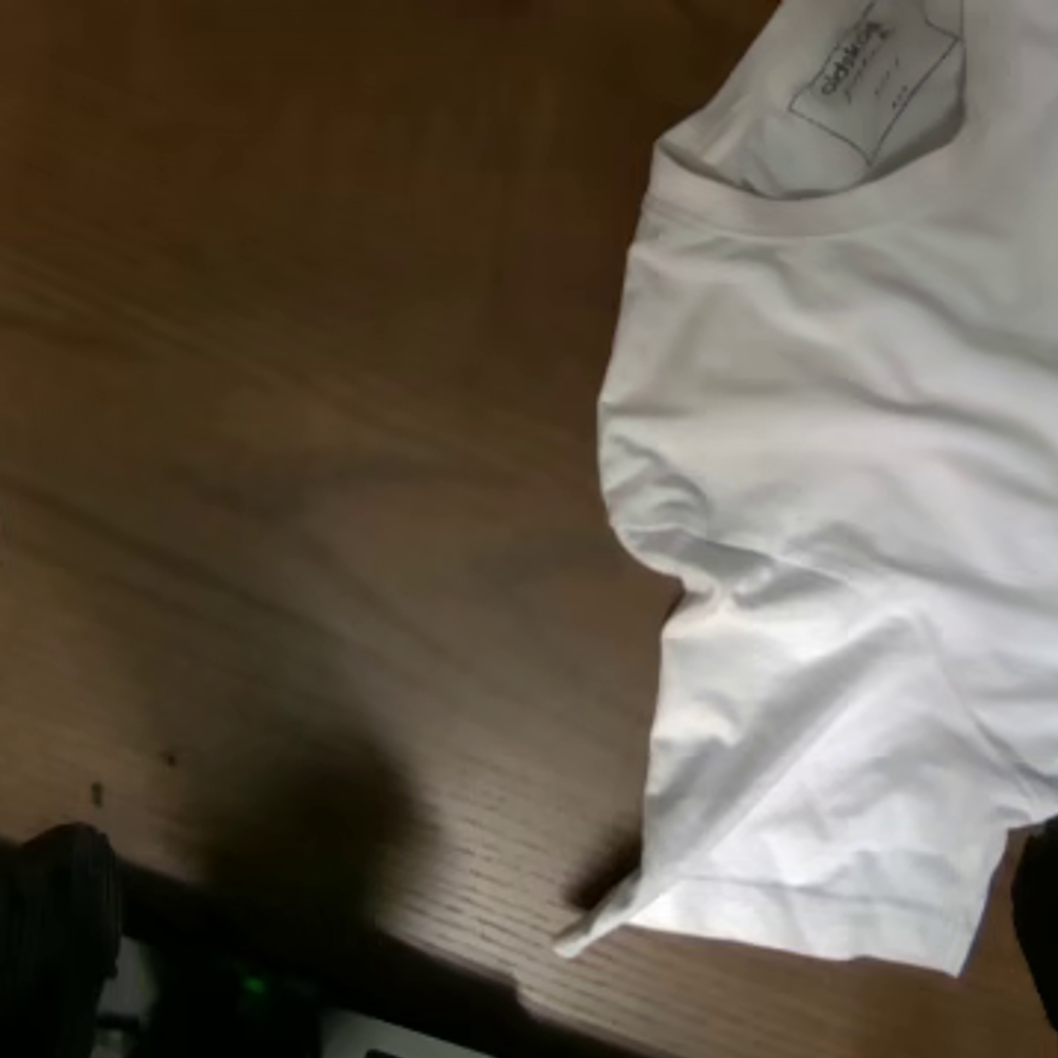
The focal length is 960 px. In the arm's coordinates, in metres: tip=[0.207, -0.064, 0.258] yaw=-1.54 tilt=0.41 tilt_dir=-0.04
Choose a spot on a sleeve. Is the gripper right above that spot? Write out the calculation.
Sleeve: at (805, 799)
Spot straight below the gripper: (543, 585)
Gap right in the image: about 0.099 m
Gap up in the image: about -0.079 m
Image right, in the arm's axes = (cos(yaw), sin(yaw)) = (cos(-1.54), sin(-1.54)) = (0.031, -1.000)
Image up, in the arm's axes = (-sin(yaw), cos(yaw)) = (1.000, 0.031)
Move = gap right * image right + gap up * image up = 0.099 * (0.031, -1.000) + (-0.079) * (1.000, 0.031) = (-0.076, -0.101) m
Target = tip + move = (0.207, -0.064) + (-0.076, -0.101) = (0.131, -0.165) m
Length of the move = sqrt((-0.076)^2 + (-0.101)^2) = 0.126 m
Lined up (within 0.02 m)? 0.126 >= 0.02, so no
